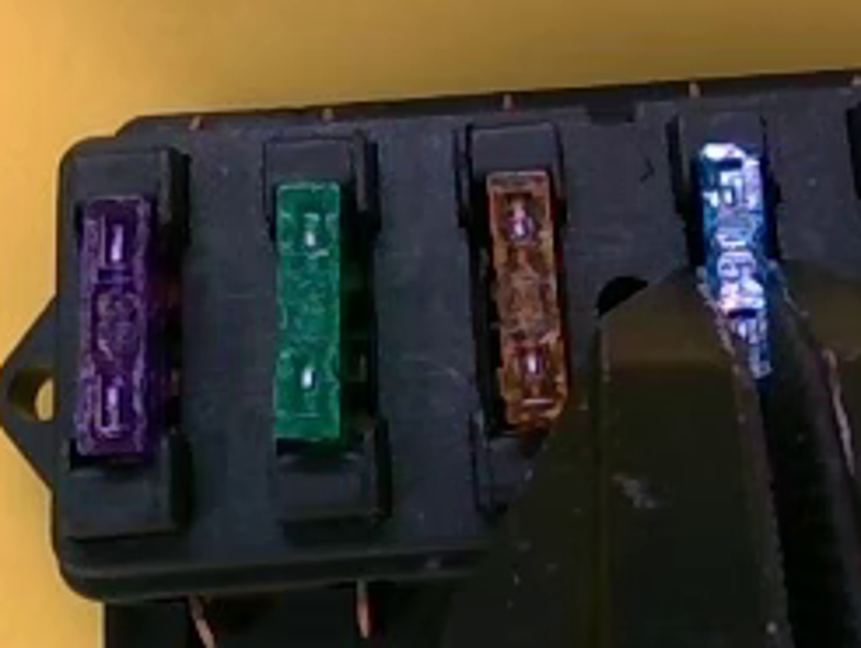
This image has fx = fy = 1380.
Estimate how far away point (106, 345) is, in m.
0.099
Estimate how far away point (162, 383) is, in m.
0.101
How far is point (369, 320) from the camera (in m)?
0.106
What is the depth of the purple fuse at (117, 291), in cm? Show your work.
Real span ≈ 2.0 cm
Edge pixels: (117, 197), (117, 460)
Span in the image = 460 - 197 = 263 px
Distance from the camera = focal length × real span / span in the image = 1380 × 2.0 / 263 = 10.5 cm
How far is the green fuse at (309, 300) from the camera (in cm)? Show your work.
Real span ≈ 1.9 cm
Edge pixels: (309, 183), (309, 443)
Span in the image = 443 - 183 = 260 px
Distance from the camera = focal length × real span / span in the image = 1380 × 1.9 / 260 = 10.1 cm
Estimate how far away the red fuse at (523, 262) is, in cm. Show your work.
Real span ≈ 2.0 cm
Edge pixels: (517, 171), (536, 430)
Span in the image = √((536 - 517)² + (430 - 171)²) = 260 px
Distance from the camera = focal length × real span / span in the image = 1380 × 2.0 / 260 = 10.6 cm
